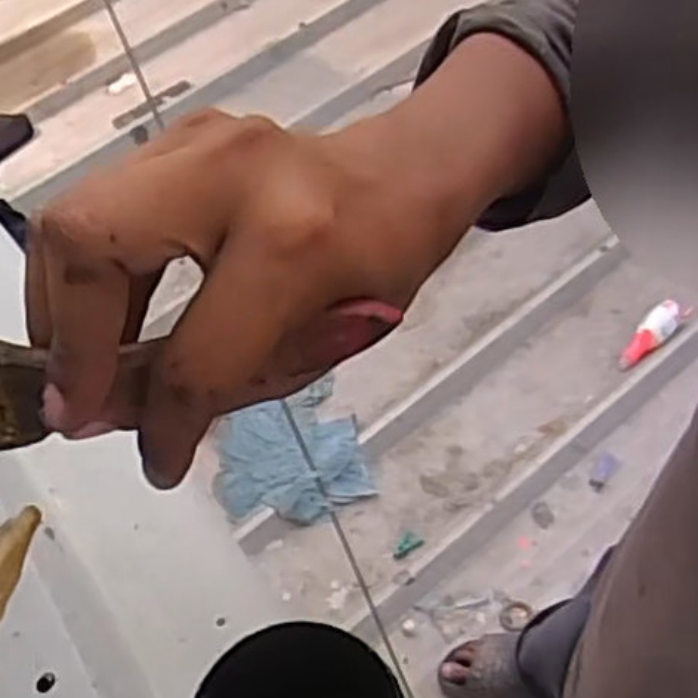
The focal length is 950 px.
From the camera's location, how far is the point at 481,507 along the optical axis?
1.64 metres

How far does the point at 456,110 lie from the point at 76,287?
0.18 metres

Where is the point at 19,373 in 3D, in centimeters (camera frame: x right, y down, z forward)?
(-8.2, 0.6, 24.1)

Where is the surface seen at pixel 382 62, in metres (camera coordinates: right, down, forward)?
(0.082, -0.683, 2.398)

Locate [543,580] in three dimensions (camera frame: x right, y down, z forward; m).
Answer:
(0.325, 0.386, 1.552)

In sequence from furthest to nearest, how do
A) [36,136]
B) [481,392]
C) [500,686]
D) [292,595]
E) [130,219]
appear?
[36,136] > [481,392] > [292,595] > [500,686] > [130,219]

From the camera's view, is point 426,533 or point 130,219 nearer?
point 130,219

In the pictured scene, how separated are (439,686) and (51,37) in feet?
6.53

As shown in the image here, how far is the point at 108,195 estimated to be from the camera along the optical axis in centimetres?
21.8

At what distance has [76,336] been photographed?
0.737ft

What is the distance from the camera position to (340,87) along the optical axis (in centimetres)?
233.2

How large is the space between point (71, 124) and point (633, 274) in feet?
4.46

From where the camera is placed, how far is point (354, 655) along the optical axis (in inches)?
15.04

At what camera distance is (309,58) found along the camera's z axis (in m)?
2.41

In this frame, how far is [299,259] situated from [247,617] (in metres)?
1.39

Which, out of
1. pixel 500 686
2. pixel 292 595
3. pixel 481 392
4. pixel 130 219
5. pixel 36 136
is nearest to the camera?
pixel 130 219

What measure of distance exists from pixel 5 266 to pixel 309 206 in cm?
55.5

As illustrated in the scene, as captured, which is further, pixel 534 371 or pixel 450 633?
pixel 534 371

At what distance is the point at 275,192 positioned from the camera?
230 millimetres

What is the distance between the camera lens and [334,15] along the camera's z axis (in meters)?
2.52

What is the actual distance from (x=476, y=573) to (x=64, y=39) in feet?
5.95

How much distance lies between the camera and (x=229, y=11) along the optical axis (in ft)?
8.49

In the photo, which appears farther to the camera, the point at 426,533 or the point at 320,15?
the point at 320,15
